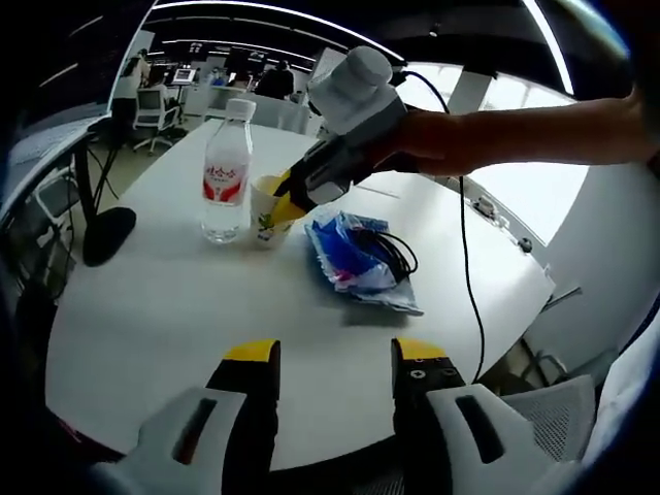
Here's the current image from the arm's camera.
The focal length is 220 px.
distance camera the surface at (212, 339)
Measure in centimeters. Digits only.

16

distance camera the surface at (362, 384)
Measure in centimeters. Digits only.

18

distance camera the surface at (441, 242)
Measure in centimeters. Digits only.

55

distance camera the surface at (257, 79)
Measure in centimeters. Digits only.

237

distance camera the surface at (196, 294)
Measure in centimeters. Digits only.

19

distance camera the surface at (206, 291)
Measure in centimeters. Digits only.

20

